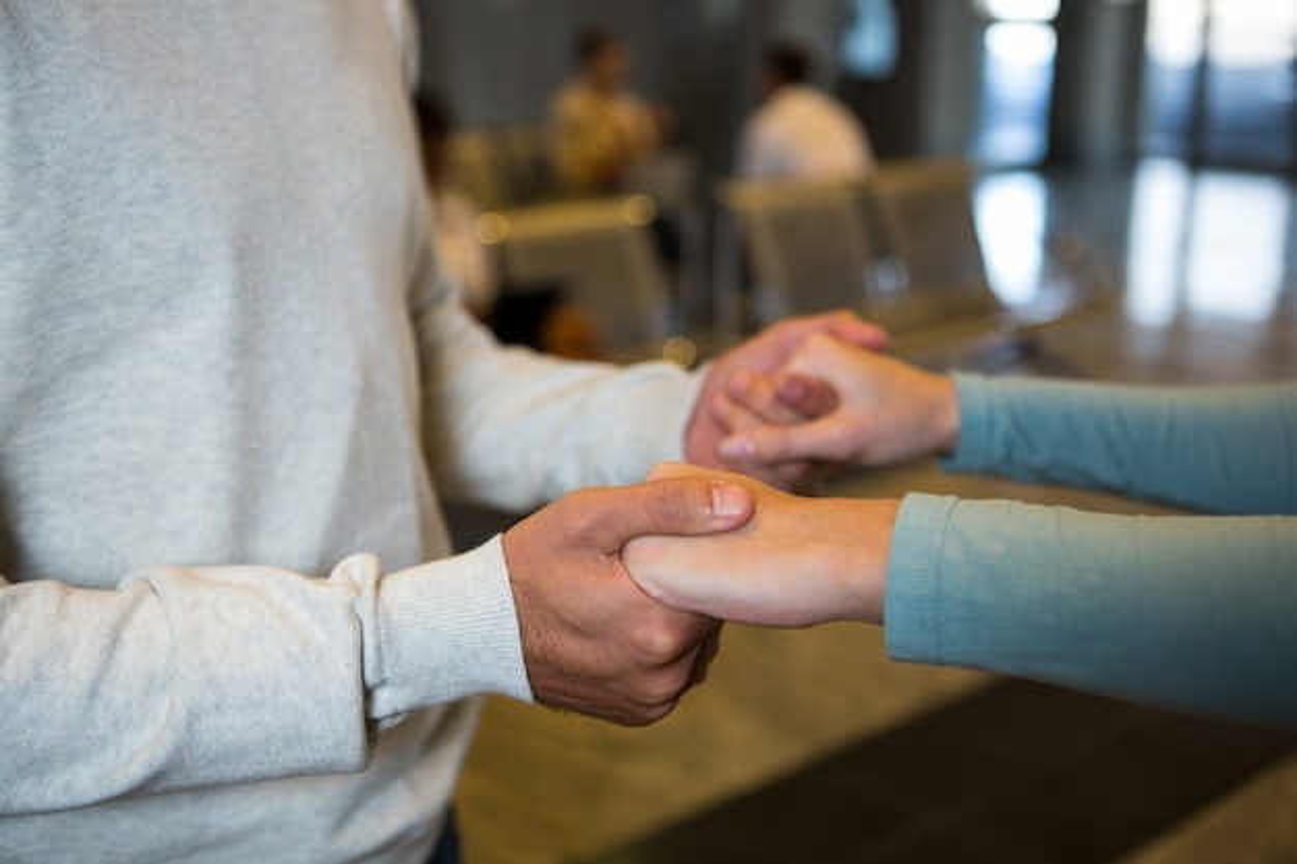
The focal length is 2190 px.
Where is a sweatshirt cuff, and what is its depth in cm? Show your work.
Location: (448, 632)
Opposite edges: (390, 717), (502, 548)
Apparent span = √((502 − 390)² + (717 − 548)²) = 203 px
Physical span ≈ 9.5 cm
Depth = focal length × physical span / apparent span = 2190 × 9.5 / 203 = 102.5 cm
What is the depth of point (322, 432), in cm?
109.5
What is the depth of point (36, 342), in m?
0.994
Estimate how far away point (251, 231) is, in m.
1.066
